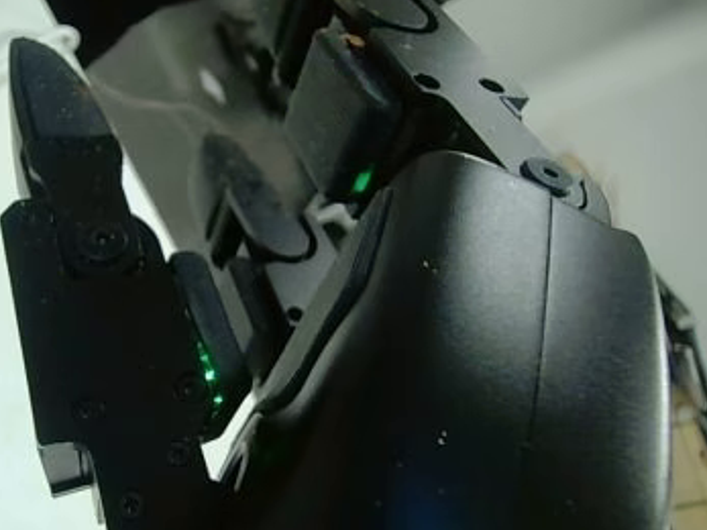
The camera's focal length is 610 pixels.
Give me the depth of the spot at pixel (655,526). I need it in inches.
The depth is 2.4 inches.
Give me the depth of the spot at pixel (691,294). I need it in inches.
The depth is 123.1 inches.
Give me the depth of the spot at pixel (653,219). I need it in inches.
The depth is 123.9 inches.
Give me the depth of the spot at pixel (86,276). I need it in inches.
The depth is 3.0 inches.
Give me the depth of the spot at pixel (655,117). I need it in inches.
The depth is 123.6 inches.
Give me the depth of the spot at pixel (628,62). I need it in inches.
The depth is 124.3 inches.
